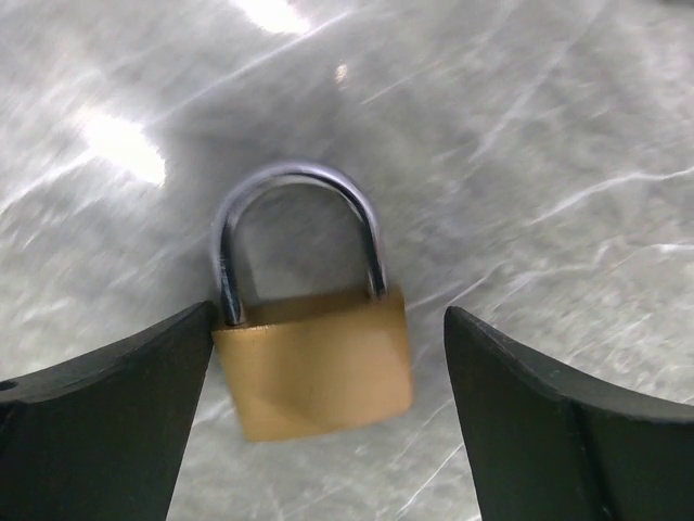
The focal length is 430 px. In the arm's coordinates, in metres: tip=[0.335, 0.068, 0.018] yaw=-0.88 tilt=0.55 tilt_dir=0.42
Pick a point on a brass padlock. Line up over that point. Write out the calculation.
Brass padlock: at (315, 369)
Going straight down, the gripper lands at: (328, 313)
Offset right in the image ≈ -0.005 m
Offset up in the image ≈ -0.018 m
Image right, in the arm's axes = (cos(yaw), sin(yaw)) = (cos(-0.88), sin(-0.88)) = (0.637, -0.771)
Image up, in the arm's axes = (-sin(yaw), cos(yaw)) = (0.771, 0.637)
Move = offset right × image right + offset up × image up = -0.005 × (0.637, -0.771) + (-0.018) × (0.771, 0.637) = (-0.017, -0.008) m
New position = tip + move = (0.335, 0.068) + (-0.017, -0.008) = (0.318, 0.060) m
Distance to move = √((-0.017)² + (-0.008)²) = 0.019 m
Lined up already (within 0.02 m)? 0.019 < 0.02, so yes
